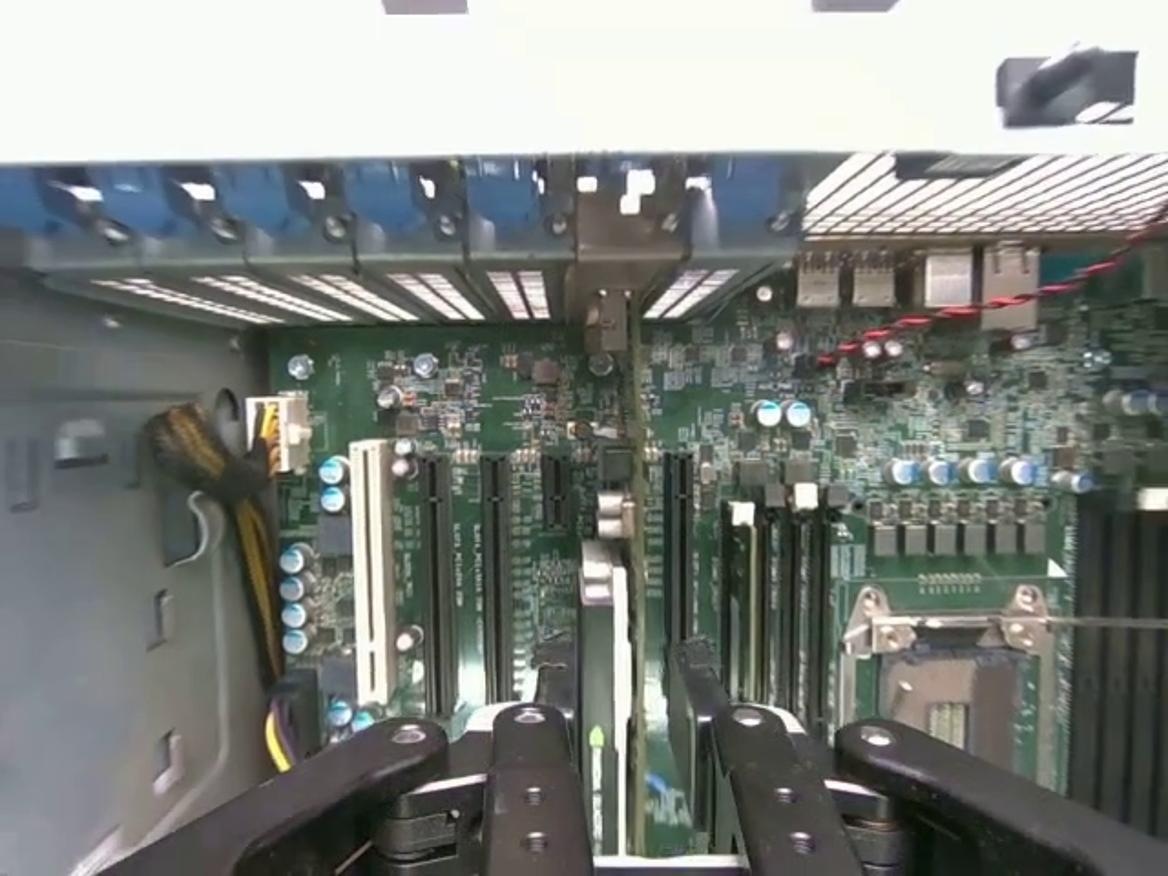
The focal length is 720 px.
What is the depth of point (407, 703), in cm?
24.8
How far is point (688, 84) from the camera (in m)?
0.09
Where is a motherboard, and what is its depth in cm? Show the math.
Position in the image: (853, 519)
Opposite edges: (281, 616), (1074, 517)
Apparent size = √((1074 - 281)² + (616 - 517)²) = 799 px
Actual size ≈ 27.5 cm
Depth = focal length · actual size / apparent size = 720 · 27.5 / 799 = 24.8 cm
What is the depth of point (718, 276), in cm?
15.5
